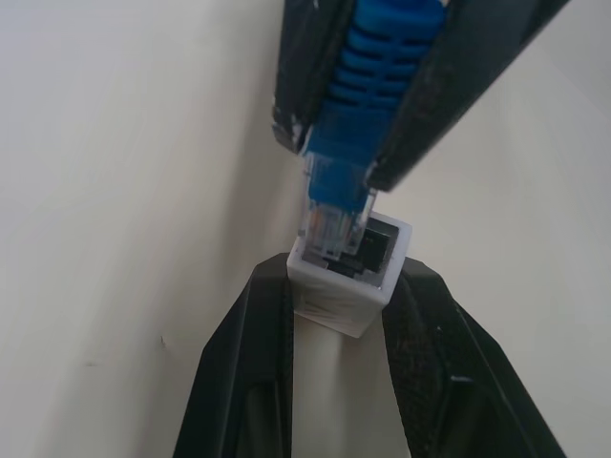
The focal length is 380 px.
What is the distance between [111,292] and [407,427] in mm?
82

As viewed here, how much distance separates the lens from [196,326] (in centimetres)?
10.1

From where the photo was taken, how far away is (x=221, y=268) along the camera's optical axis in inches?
4.22

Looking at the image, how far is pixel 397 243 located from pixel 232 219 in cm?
5.4

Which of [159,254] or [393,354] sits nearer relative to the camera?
[393,354]

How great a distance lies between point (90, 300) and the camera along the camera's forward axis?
0.334 ft

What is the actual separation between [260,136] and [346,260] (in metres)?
0.065

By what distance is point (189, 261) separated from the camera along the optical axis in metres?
0.107

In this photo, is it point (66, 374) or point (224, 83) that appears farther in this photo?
point (224, 83)

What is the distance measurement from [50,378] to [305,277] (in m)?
0.073

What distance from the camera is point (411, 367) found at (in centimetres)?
6.8

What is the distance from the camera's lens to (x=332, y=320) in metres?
0.092

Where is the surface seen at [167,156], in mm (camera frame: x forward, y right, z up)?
(120, -44, 24)

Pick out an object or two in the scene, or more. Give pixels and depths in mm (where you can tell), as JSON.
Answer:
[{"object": "white coupler", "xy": [348, 277], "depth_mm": 75}, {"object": "clear plug", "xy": [335, 224]}]

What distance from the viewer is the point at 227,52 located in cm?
13.8

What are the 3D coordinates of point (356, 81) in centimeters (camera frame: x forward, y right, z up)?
(5.0, 0.7, 2.0)

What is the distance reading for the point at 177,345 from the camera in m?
0.098

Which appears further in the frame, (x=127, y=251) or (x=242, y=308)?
(x=127, y=251)
